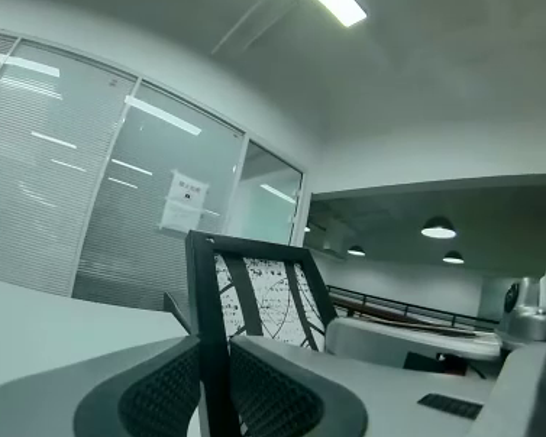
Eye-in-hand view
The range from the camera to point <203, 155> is 192 centimetres.
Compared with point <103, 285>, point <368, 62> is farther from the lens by 140 centimetres.
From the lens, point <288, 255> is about 16 centimetres away.
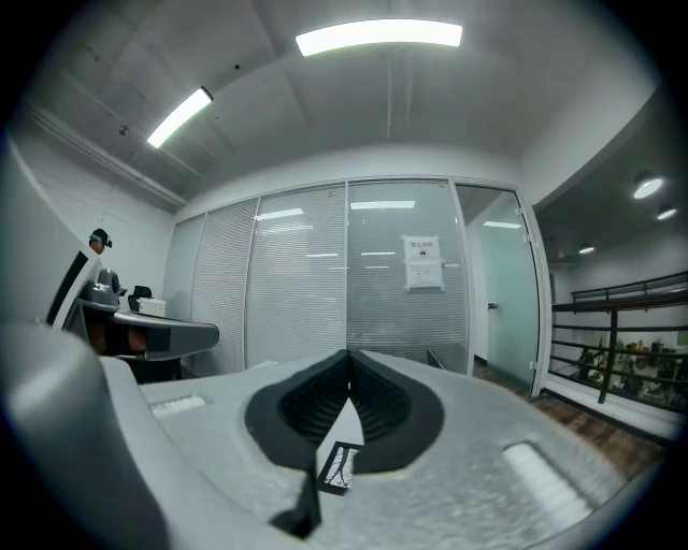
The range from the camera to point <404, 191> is 159 centimetres.
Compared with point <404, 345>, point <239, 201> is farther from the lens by 65 centimetres.
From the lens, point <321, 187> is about 177 centimetres away.
